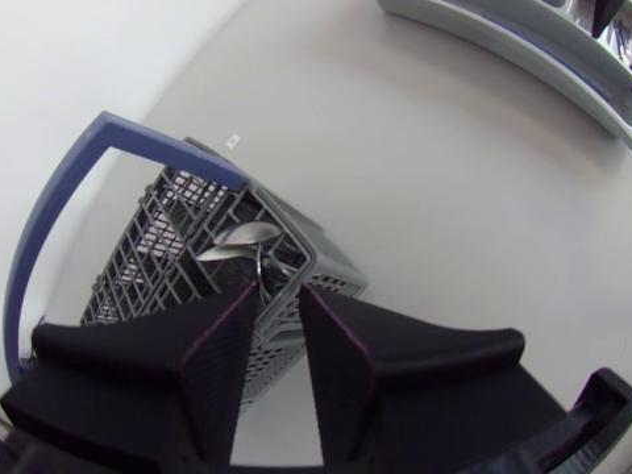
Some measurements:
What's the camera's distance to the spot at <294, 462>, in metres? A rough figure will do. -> Around 0.22m.
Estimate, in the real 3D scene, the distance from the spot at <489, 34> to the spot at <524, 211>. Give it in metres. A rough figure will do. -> Just about 0.17m.
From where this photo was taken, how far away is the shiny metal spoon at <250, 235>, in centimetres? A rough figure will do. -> Roughly 15cm.
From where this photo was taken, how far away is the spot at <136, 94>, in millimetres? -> The depth is 442mm.
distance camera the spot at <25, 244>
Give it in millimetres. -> Roughly 87mm.
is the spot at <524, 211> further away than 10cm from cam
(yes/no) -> yes
